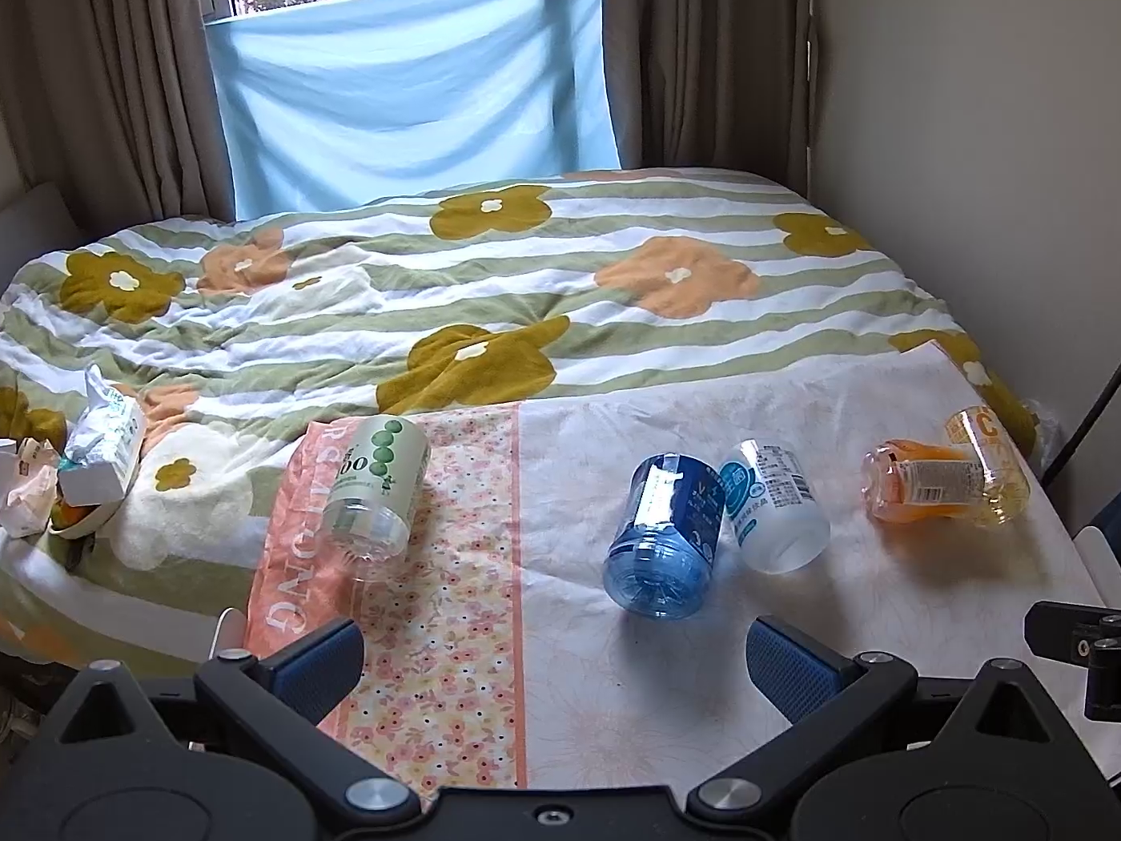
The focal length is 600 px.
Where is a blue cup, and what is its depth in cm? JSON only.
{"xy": [667, 536], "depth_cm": 32.6}
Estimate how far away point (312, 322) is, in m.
0.98
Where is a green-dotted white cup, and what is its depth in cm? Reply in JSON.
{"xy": [375, 484], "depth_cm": 37.5}
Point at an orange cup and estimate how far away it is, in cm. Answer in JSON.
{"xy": [915, 484], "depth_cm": 35.4}
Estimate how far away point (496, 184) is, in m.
1.29
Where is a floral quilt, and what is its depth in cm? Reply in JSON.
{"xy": [487, 291], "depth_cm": 99.2}
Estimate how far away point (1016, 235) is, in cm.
75.0
